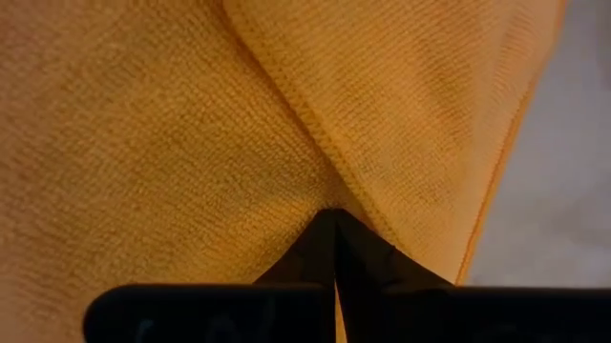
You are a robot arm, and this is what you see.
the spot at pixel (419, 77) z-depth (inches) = 4
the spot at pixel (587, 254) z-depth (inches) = 6
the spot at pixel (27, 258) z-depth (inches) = 3
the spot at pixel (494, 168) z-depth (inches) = 4
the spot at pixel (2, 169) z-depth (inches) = 3
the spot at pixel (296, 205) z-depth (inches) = 4
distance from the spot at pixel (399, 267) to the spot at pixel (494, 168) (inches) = 3
